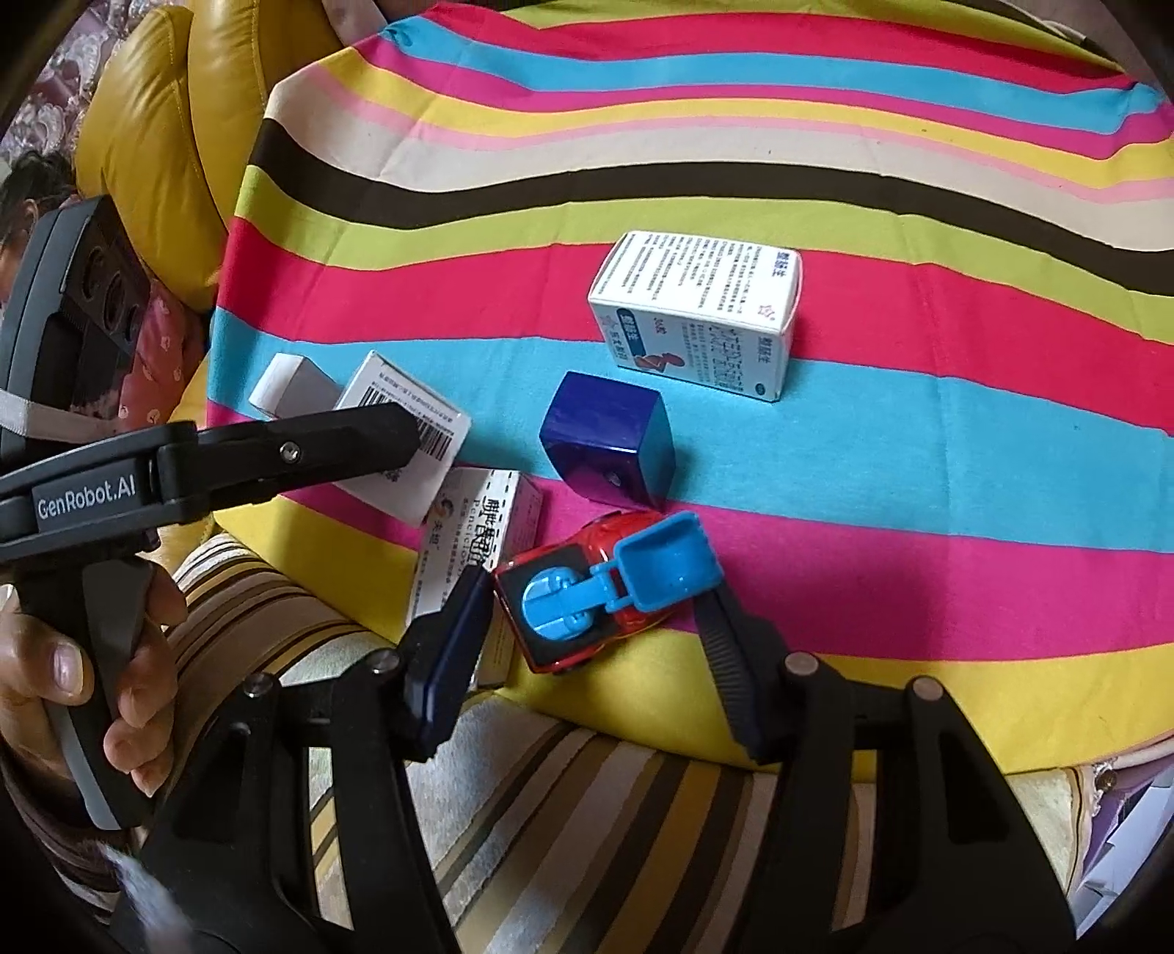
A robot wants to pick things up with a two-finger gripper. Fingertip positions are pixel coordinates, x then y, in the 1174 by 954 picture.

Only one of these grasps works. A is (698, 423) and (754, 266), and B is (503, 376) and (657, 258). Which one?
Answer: A

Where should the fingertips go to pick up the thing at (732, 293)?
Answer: [[595, 338], [815, 345]]

